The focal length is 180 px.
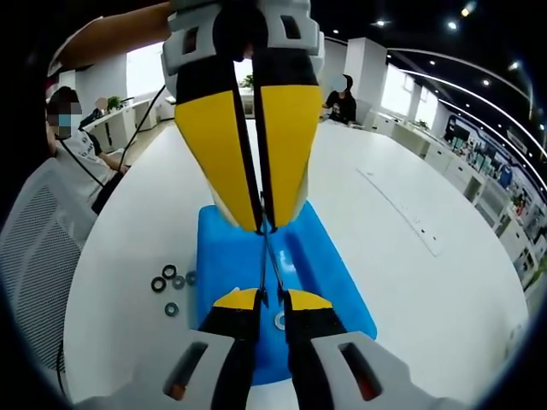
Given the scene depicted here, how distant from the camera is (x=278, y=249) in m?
0.211

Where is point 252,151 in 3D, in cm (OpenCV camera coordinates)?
(-5.4, -14.1, 42.8)

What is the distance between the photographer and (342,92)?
5.636ft

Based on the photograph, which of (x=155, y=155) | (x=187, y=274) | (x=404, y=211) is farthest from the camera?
(x=155, y=155)

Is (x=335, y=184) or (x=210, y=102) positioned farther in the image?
(x=335, y=184)

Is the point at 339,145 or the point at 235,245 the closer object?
the point at 235,245

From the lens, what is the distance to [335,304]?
0.142 meters

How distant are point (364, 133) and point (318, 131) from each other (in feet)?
1.070

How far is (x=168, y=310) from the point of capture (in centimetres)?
13.7

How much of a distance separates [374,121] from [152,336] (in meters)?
4.021

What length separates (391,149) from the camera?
0.648 metres

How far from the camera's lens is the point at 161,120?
357.6 cm

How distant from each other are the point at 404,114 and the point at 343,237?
5599 millimetres

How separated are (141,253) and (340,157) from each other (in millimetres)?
495

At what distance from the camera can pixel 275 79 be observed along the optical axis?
0.049 meters

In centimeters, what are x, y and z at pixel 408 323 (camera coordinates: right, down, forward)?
(15.6, 13.4, 13.6)

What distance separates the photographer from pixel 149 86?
2.821 m
